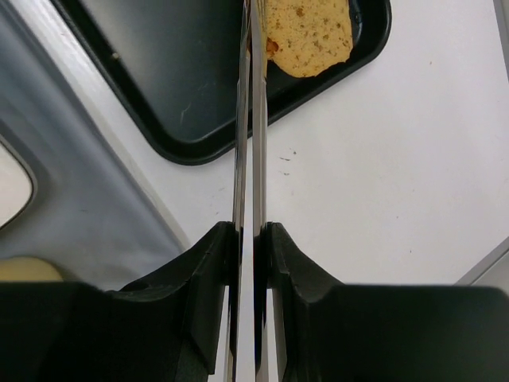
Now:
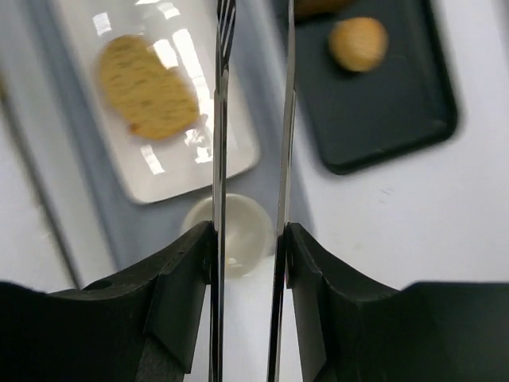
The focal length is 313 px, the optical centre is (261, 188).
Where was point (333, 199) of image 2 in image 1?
[215, 191]
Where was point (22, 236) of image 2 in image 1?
out of view
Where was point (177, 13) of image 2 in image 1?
out of view
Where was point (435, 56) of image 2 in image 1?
out of view
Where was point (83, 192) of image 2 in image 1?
out of view
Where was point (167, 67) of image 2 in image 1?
out of view
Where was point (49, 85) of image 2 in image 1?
out of view
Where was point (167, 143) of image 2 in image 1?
out of view
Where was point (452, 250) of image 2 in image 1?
[400, 206]
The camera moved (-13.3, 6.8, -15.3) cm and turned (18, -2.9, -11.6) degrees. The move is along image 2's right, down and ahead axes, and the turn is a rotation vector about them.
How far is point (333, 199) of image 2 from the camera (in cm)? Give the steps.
Same point in image 1: (215, 191)
Lens distortion: small
With the camera's turn undone = (215, 191) rotated by (-18, 2.9, 11.6) degrees = (219, 284)
Parallax in x = 219 − 333 = -114 px
Pixels from centre = 219 − 261 = -42 px
Depth = (focal length × move right − pixels from centre × move ahead) / parallax = (313 × (-13.3) − (-42) × (-15.3)) / (-114) = (-4162.9 − 642.6) / (-114) = -4805.5 / (-114) = 42.2 cm
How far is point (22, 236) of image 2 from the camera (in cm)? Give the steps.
Same point in image 1: out of view, so can't triangulate
Estimated depth ≈ 32.2 cm
